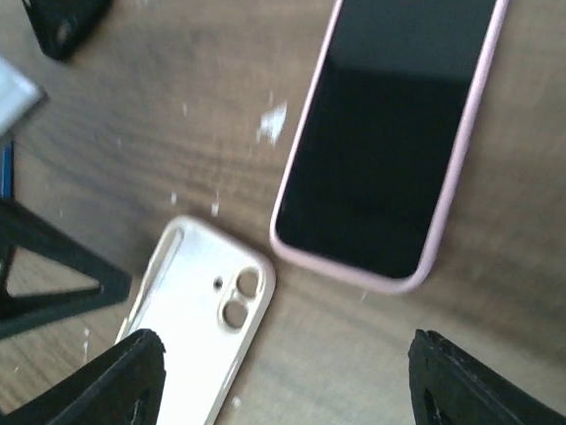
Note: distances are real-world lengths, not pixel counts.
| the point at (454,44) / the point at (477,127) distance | 3.6 cm |
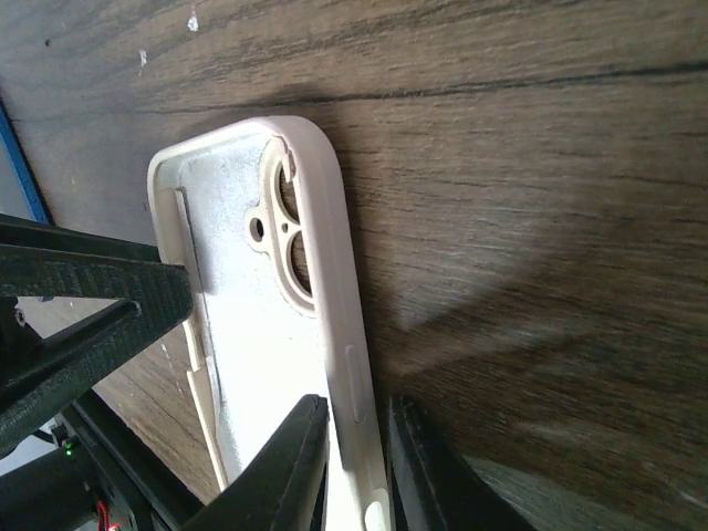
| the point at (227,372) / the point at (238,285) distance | 3.7 cm |
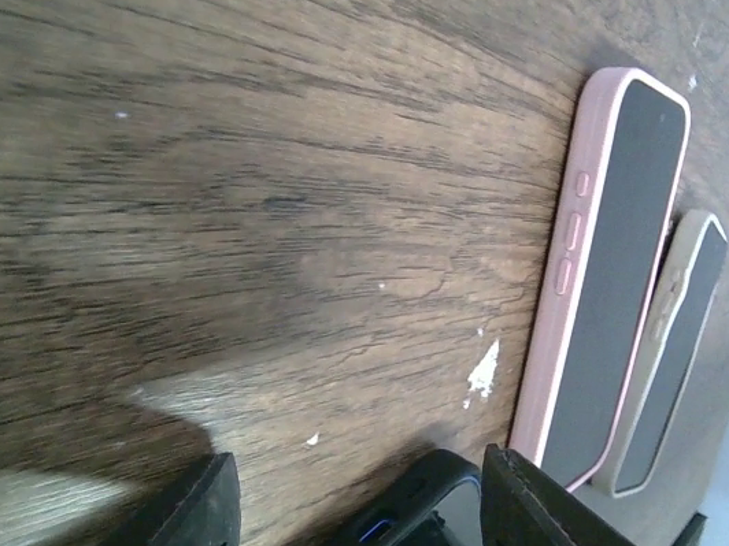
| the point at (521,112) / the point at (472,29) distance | 3.1 cm |
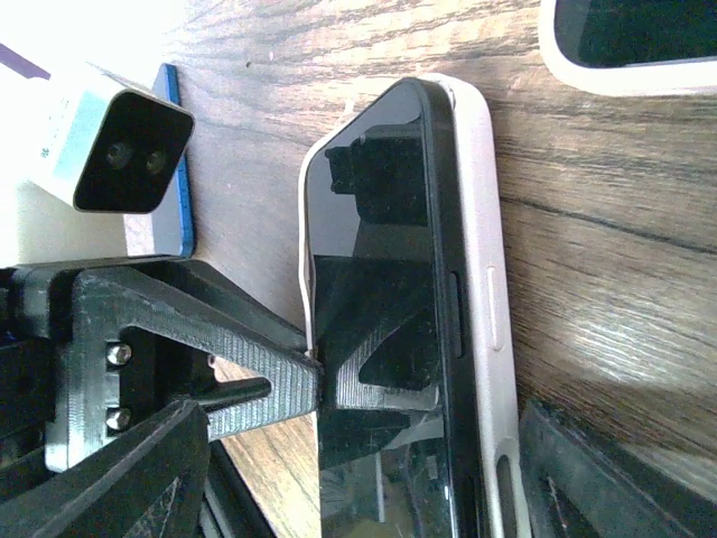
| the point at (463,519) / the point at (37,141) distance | 16.5 cm |
